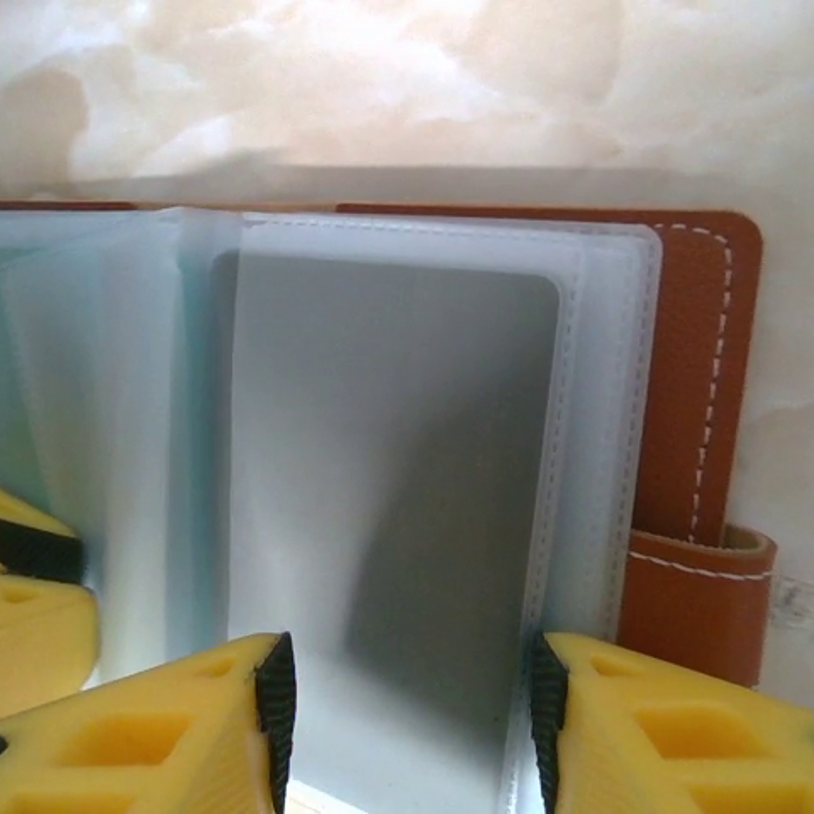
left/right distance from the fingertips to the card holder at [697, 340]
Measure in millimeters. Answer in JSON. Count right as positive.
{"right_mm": 35}

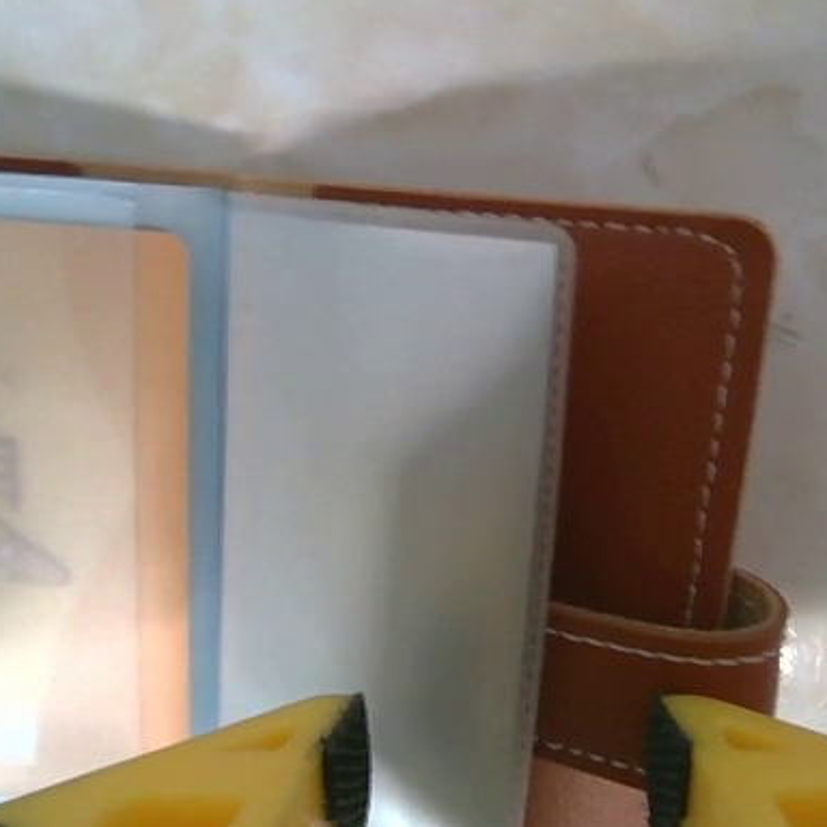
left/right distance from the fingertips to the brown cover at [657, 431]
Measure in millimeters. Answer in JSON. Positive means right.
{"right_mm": 16}

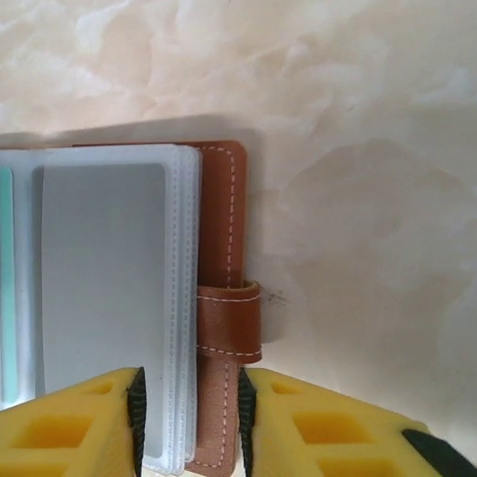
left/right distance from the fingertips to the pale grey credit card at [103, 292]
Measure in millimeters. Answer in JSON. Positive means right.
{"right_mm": -27}

